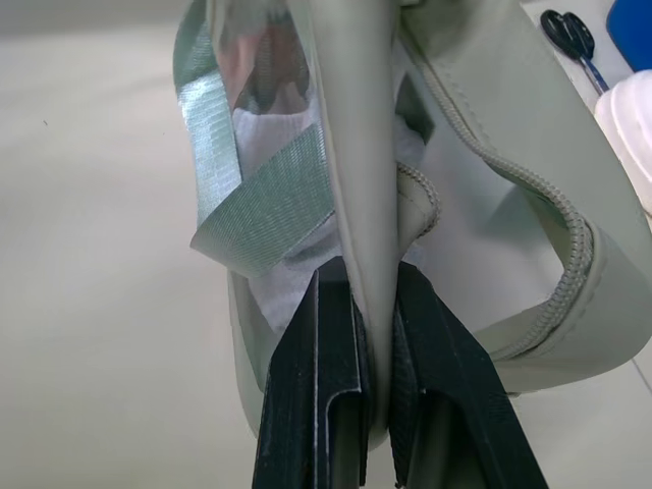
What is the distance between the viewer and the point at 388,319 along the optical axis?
0.222 ft

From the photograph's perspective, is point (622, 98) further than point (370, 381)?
Yes

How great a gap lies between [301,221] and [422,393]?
2.48 inches

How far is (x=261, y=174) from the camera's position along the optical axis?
0.104 meters

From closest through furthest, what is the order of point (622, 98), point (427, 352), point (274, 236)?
point (427, 352)
point (274, 236)
point (622, 98)

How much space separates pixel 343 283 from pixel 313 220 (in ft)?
0.128

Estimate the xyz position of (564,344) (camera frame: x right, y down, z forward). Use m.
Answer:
(0.050, 0.021, 0.082)

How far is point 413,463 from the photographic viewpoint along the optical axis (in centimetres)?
6.3

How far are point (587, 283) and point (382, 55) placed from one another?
0.059 m

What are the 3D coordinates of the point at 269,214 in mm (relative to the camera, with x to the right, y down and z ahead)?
(-14, -8, 111)

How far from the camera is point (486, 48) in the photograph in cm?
10.2

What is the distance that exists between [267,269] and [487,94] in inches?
3.20

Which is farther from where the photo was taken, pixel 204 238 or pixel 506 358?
pixel 204 238

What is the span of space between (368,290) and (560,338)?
1.75 inches

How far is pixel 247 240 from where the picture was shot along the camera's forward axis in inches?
4.69

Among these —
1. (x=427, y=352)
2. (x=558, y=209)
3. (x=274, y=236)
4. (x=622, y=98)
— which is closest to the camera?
(x=427, y=352)

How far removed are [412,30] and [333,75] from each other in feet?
0.156

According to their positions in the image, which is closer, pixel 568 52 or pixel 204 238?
pixel 204 238

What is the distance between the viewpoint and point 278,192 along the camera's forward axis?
0.106 m

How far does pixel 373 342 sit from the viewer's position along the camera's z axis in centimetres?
6.7

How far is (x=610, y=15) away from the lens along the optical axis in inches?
17.27

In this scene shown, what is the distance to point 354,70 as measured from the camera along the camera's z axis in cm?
7.2

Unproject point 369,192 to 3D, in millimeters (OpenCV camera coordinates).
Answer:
(8, -9, 69)
